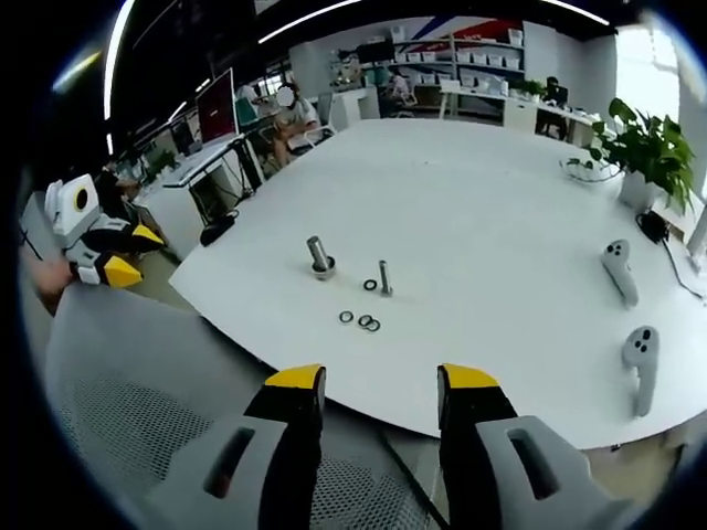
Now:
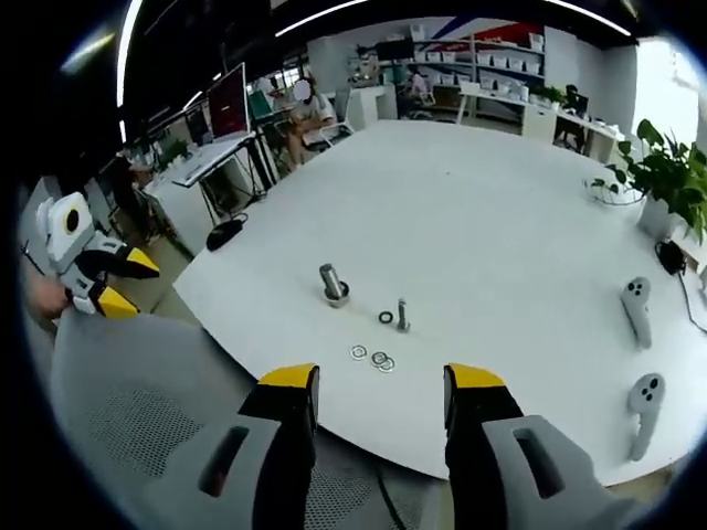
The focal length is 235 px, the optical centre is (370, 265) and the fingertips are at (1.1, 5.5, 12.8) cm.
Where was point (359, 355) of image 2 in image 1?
[346, 319]
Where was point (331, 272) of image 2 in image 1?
[318, 244]
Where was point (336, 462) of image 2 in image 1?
[336, 427]
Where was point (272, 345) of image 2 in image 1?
[265, 320]
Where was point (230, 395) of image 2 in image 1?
[229, 380]
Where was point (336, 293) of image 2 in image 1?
[323, 265]
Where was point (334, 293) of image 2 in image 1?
[321, 265]
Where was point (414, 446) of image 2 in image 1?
[406, 406]
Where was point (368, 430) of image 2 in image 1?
[360, 391]
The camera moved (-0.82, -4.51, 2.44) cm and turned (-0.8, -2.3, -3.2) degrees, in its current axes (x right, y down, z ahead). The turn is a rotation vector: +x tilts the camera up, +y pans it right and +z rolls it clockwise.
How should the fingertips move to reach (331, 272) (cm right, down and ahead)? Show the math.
Match in image 1: (318, 244)
Lens distortion: small
Without the rotation = (318, 244) rotated by (0.8, 2.3, 3.2) degrees = (329, 238)
Disparity in y = 238 - 272 = -34 px
Pixels from centre = 238 - 265 = -27 px
Depth = (focal length × move down - pixels from centre × move ahead) / disparity = (235 × (-4.51) - (-27) × 2.44) / (-34) = (-1059.85 - (-65.88)) / (-34) = -993.97 / (-34) = 29.2 cm
Right of the camera = (x - centre x) × depth / focal length = (331 - 370) × 29.2 / 235 = -4.8 cm
Down from the camera = (y - centre y) × depth / focal length = (272 - 265) × 29.2 / 235 = 0.9 cm
Offset = (right, down, depth) - fingertips = (-4.8, 0.9, 29.2) - (1.1, 5.5, 12.8) = (-5.9, -4.6, 16.4) cm
Between the fingers? no
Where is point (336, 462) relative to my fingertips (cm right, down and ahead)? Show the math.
Match in image 1: (336, 427)
Lens distortion: too large to triangulate
Estimated depth ≈ 18.6 cm
Right of the camera ≈ -3.8 cm
Down from the camera ≈ 21.4 cm
Offset = (right, down, depth) - fingertips = (-3.8, 21.4, 18.6) - (1.1, 5.5, 12.8) = (-4.9, 15.9, 5.8) cm
Between the fingers? no
